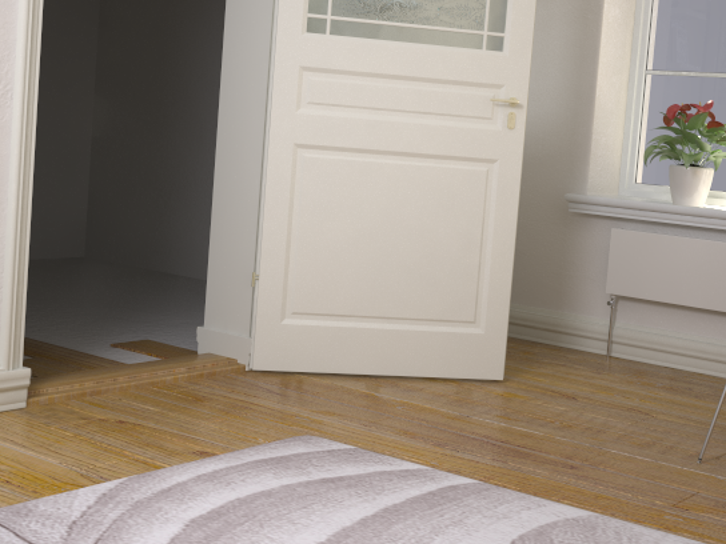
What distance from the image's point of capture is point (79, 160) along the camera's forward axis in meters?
8.38

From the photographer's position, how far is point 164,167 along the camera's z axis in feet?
26.2

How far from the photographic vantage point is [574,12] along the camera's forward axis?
602cm

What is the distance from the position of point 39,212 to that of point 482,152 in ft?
13.8

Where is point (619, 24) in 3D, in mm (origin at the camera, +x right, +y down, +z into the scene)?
(1344, -1297, 6071)

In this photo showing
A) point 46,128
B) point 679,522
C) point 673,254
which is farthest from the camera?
point 46,128

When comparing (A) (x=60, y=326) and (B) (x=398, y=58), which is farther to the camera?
(A) (x=60, y=326)

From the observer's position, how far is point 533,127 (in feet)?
20.4

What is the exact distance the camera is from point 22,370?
4.13m

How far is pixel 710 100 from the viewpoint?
556 centimetres

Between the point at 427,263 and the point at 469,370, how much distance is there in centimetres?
50

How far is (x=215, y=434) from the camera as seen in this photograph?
4005 mm

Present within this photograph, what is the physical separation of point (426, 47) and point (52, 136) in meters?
4.06

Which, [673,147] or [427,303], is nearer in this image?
[427,303]

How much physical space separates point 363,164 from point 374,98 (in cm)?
28

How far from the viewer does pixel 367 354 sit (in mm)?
5031

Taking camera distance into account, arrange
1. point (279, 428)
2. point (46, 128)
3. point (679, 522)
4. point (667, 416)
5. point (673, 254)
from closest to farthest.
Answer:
point (679, 522)
point (279, 428)
point (667, 416)
point (673, 254)
point (46, 128)

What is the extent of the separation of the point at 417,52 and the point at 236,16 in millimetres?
776

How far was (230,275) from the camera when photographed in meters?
5.07

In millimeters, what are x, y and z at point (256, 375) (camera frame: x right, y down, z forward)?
(-435, 426, 4959)

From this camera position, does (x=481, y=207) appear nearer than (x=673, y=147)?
Yes

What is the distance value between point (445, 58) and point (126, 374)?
5.94ft

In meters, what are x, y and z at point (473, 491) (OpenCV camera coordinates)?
(0.33, 0.65, 3.51)
